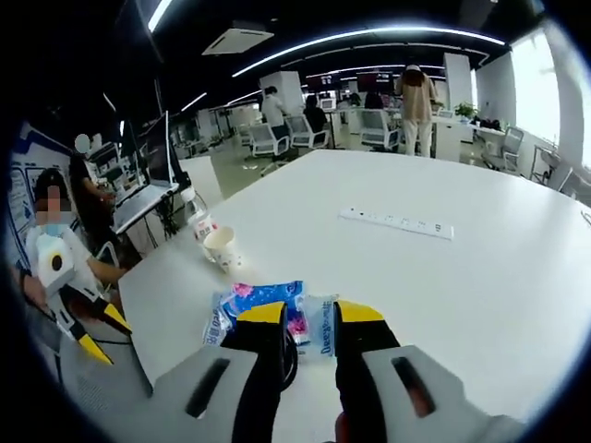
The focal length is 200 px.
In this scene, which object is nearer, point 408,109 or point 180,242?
point 180,242

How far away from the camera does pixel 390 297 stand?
0.27 meters

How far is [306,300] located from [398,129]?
2.75 m

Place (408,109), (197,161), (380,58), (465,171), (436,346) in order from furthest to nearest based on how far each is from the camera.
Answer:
1. (380,58)
2. (408,109)
3. (197,161)
4. (465,171)
5. (436,346)

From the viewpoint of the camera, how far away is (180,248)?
1.560 feet

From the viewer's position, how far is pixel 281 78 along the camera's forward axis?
14.665 feet

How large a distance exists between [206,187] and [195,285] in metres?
1.77

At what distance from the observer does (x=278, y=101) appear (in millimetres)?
3124

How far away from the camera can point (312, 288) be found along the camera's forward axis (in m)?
0.31

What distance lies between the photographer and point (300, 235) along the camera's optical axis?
44.4 centimetres

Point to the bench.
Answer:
(481, 277)

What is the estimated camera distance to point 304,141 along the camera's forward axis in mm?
2813

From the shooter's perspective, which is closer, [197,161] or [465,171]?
[465,171]

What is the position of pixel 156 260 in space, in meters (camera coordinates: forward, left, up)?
(0.439, 0.433, -0.133)

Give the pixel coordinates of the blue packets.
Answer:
(265,300)

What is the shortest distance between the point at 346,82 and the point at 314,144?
7.630ft

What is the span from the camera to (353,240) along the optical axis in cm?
39.7

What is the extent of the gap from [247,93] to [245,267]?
6.26 metres

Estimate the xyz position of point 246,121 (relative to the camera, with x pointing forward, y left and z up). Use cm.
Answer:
(497.1, 167.5, 269.8)
